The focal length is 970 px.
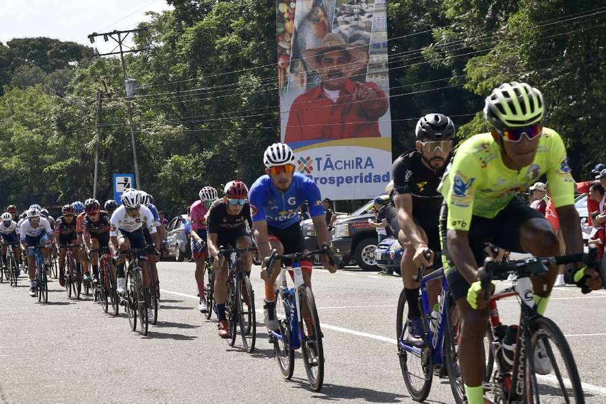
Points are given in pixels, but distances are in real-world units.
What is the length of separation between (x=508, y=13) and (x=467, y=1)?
5.07 ft

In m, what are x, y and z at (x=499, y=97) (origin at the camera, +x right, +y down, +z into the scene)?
(0.93, -0.49, 4.59)

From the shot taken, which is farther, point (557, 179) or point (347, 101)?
point (347, 101)

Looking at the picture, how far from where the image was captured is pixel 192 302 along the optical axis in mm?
16641

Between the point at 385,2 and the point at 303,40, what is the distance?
3500mm

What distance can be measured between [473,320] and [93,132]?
5717 centimetres

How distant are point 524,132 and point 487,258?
2.12 ft

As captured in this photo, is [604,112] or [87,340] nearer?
[87,340]

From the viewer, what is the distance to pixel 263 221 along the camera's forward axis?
27.2 feet

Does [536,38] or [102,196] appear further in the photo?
[102,196]

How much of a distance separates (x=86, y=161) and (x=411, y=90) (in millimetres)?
25998

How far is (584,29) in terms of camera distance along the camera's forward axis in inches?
1134

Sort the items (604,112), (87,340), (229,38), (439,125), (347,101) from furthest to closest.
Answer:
(229,38), (347,101), (604,112), (87,340), (439,125)

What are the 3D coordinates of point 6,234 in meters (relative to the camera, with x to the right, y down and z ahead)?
(-7.85, 0.86, 25.66)

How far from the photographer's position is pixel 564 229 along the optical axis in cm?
489

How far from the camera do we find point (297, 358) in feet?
30.5

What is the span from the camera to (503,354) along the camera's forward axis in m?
4.98

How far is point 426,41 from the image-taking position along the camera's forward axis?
45.7m

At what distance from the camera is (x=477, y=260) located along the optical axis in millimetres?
5504

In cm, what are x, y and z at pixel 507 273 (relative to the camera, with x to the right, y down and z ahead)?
(100, 35, 475)

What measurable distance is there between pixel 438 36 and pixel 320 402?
35.2 metres

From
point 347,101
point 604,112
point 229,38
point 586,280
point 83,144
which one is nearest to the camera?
point 586,280

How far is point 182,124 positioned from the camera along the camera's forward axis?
57.8m
